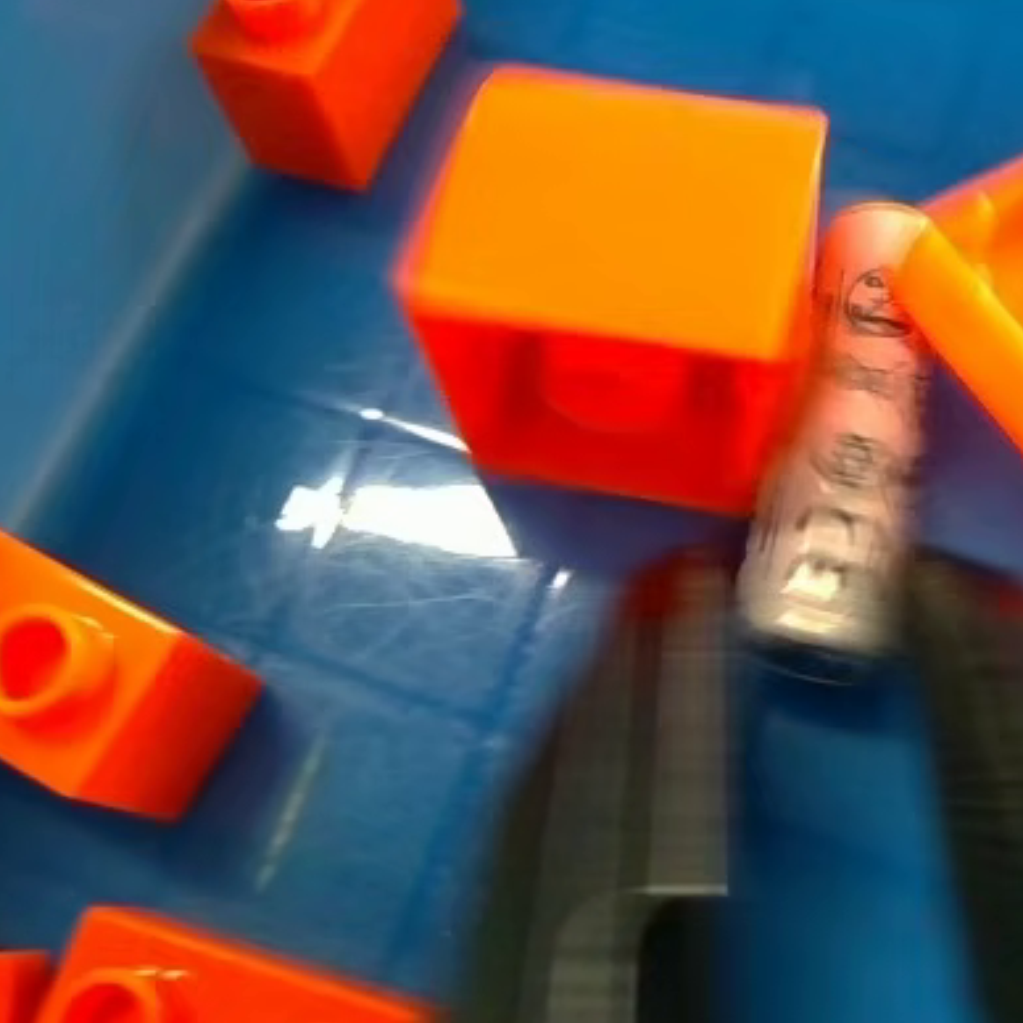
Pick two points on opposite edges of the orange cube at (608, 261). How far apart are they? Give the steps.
True size ≈ 4.1 cm
Edges: (577, 485), (634, 86)
Apparent size = √((634 − 577)² + (485 − 86)²) = 403 px
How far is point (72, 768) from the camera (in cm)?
8.7
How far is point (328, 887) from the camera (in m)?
0.101
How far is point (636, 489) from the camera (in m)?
0.113
